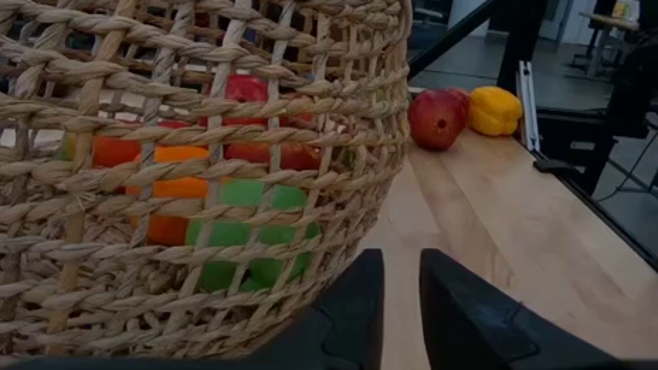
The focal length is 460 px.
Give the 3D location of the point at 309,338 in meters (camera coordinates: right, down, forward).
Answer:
(-0.003, 0.021, 0.064)

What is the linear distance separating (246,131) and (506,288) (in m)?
0.251

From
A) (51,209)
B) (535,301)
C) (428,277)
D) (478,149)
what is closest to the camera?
(428,277)

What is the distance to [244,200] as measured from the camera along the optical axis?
0.217 m

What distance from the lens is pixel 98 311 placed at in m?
0.210

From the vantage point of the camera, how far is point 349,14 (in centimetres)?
24.7

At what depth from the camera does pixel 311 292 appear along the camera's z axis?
10.86 inches

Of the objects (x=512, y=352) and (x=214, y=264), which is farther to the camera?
(x=214, y=264)

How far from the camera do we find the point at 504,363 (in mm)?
58

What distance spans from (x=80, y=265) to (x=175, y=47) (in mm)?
99

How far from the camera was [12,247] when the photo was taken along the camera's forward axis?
0.191 meters

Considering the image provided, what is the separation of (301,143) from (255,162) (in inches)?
0.94

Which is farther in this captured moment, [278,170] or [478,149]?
[478,149]

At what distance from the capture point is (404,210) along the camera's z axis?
438 millimetres

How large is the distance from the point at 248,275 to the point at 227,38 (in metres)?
0.115

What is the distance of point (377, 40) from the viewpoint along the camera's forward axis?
27.4 centimetres

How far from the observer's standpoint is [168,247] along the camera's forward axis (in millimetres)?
206

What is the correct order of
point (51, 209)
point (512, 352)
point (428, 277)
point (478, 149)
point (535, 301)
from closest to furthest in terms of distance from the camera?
point (512, 352), point (428, 277), point (51, 209), point (535, 301), point (478, 149)

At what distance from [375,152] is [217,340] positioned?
13.6 centimetres

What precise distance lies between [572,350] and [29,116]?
0.201 m

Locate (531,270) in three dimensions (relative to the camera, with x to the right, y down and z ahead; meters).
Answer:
(0.172, 0.073, 0.377)

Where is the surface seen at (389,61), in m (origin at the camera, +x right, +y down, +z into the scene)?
(0.038, -0.078, 0.290)

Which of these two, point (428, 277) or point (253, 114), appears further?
point (253, 114)
